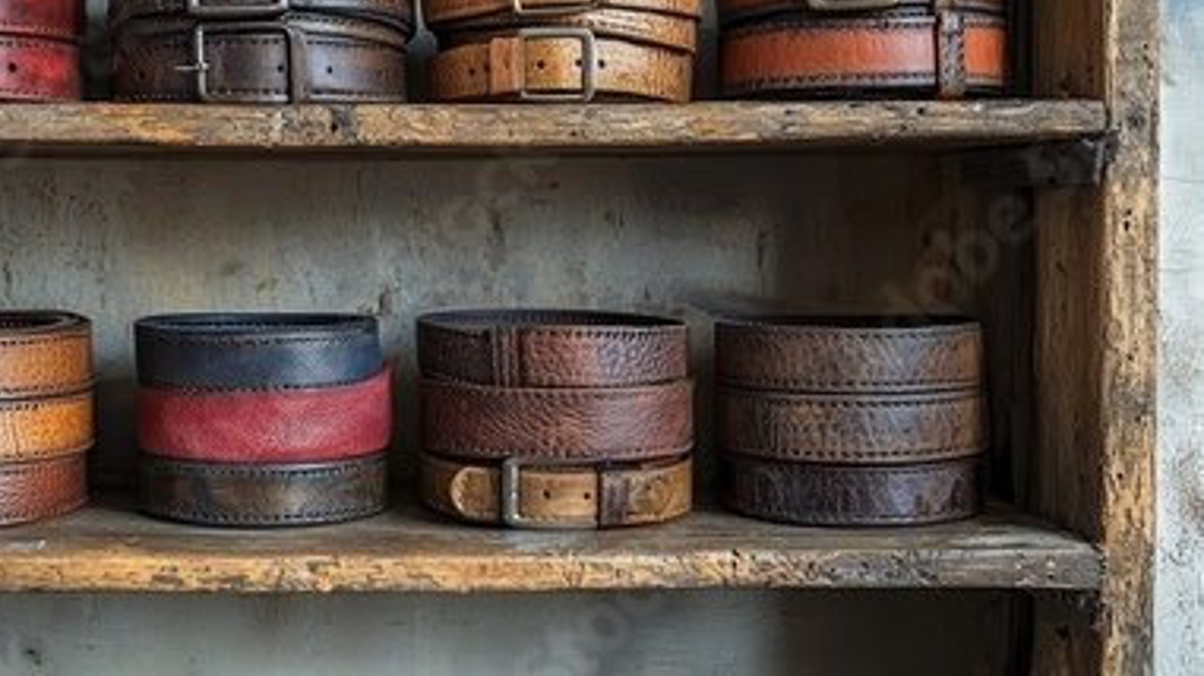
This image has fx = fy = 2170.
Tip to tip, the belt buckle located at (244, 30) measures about 0.051 meters.
